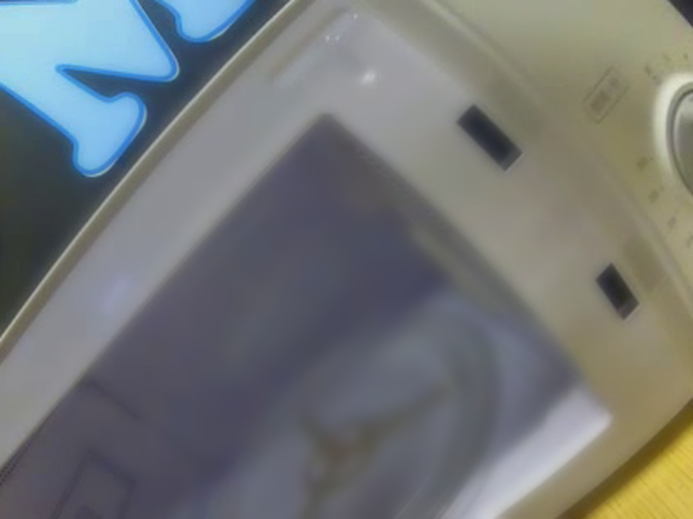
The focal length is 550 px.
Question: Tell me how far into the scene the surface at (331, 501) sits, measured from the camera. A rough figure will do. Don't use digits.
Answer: thirty centimetres

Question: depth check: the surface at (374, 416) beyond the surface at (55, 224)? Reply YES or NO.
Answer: NO

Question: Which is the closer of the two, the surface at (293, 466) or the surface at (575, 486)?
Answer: the surface at (575, 486)

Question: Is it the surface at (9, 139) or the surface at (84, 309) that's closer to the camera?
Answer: the surface at (84, 309)

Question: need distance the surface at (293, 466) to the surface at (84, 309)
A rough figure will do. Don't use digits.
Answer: twenty-five centimetres

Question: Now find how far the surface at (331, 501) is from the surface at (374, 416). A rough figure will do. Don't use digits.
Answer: seven centimetres

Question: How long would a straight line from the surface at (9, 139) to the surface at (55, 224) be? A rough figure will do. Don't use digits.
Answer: thirteen centimetres

